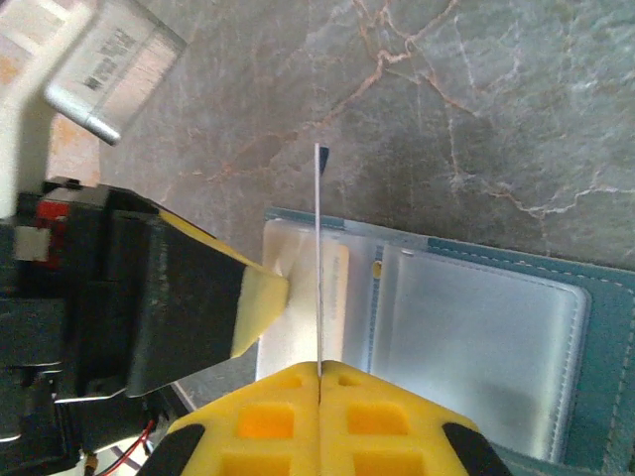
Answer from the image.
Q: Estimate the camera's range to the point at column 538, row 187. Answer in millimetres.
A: 103 mm.
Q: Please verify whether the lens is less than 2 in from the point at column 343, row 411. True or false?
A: False.
